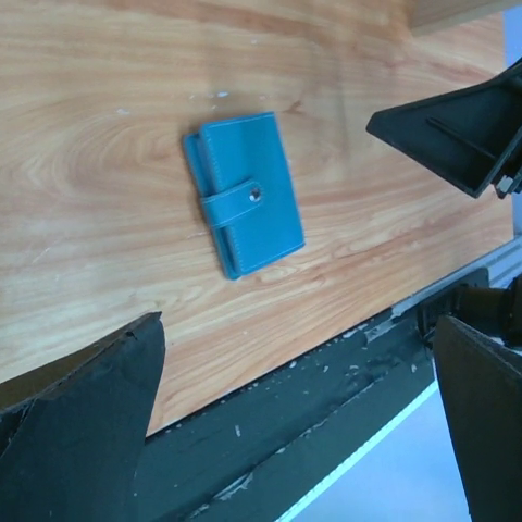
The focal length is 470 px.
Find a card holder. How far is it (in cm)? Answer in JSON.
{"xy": [234, 151], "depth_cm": 31.6}
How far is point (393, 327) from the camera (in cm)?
50.8
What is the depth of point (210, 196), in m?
0.312
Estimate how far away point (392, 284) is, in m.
0.506
